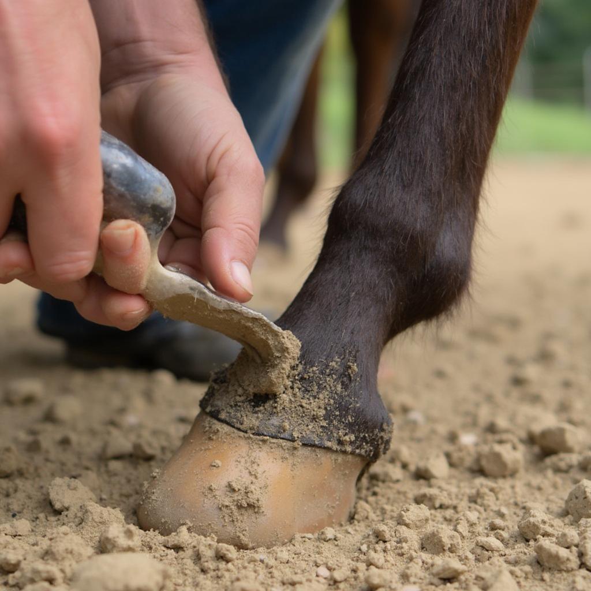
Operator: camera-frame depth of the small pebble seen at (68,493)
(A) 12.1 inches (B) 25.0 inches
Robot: B
